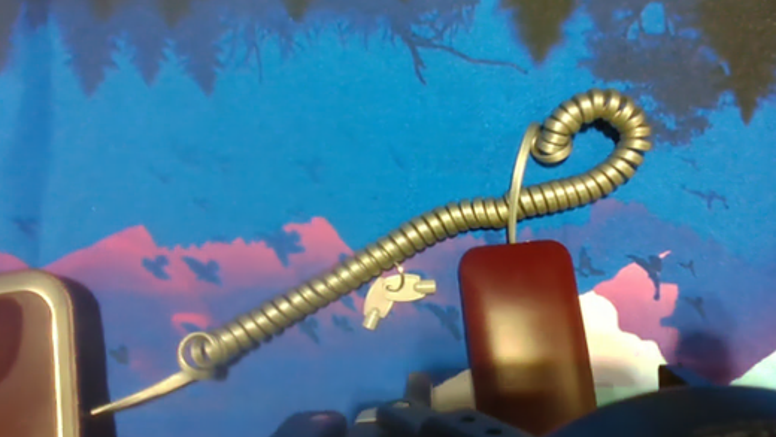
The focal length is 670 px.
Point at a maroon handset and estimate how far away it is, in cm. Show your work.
Pixel: (529, 355)
Edge pixels: (468, 347), (583, 329)
Size in pixels = sqrt((583 - 468)^2 + (347 - 329)^2) = 116 px
Real size ≈ 4.7 cm
Distance = focal length * real size / size in pixels = 670 * 4.7 / 116 = 27.1 cm
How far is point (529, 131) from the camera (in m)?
0.290
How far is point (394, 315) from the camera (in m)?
0.296
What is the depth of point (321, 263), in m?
0.295
